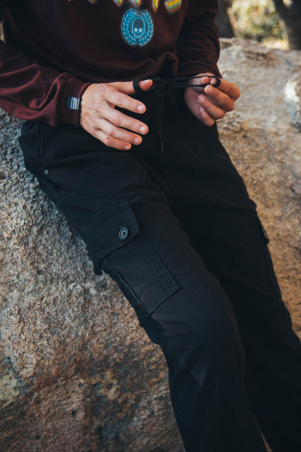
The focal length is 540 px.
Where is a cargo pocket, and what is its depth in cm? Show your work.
Position in the image: (129, 260)
Edges: (100, 216), (158, 305)
Size in the image = sqrt((158 - 100)^2 + (305 - 216)^2) = 106 px
True size: about 18.2 cm
Depth = focal length * true size / size in the image = 540 * 18.2 / 106 = 92.7 cm
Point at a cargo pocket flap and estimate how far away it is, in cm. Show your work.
Position in the image: (110, 231)
Edges: (88, 250), (132, 212)
Size in the image = sqrt((132 - 88)^2 + (250 - 212)^2) = 58 px
True size: about 10.1 cm
Depth = focal length * true size / size in the image = 540 * 10.1 / 58 = 94.0 cm
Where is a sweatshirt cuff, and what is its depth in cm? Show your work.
Position in the image: (73, 92)
Edges: (66, 123), (75, 78)
Size in the image = sqrt((75 - 66)^2 + (123 - 78)^2) = 46 px
True size: about 8.3 cm
Depth = focal length * true size / size in the image = 540 * 8.3 / 46 = 97.4 cm
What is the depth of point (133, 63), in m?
1.076
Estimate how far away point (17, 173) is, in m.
1.201
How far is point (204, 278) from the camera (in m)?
0.918
